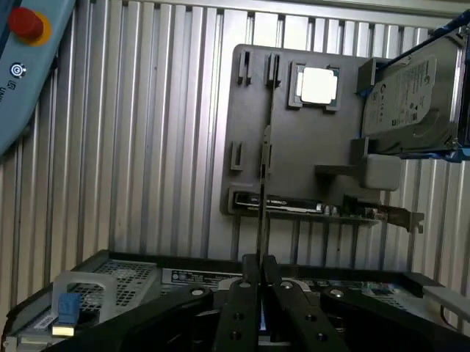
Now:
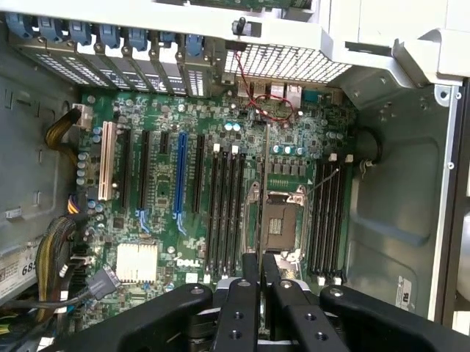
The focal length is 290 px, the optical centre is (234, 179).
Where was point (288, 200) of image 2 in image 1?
out of view
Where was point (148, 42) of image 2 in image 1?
hidden
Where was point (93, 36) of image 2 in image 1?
hidden
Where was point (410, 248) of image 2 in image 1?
out of view
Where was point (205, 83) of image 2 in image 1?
hidden
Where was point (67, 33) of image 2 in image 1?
hidden
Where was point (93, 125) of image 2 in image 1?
hidden
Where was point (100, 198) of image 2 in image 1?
out of view
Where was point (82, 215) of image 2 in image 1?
out of view
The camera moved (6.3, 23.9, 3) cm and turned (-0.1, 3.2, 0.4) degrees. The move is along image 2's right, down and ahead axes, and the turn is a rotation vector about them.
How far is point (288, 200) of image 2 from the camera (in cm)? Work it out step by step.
Same point in image 1: out of view, so can't triangulate
Depth by eye: about 35.1 cm
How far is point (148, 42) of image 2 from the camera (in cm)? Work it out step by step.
Same point in image 1: hidden, so can't triangulate
Depth by eye: about 22.2 cm
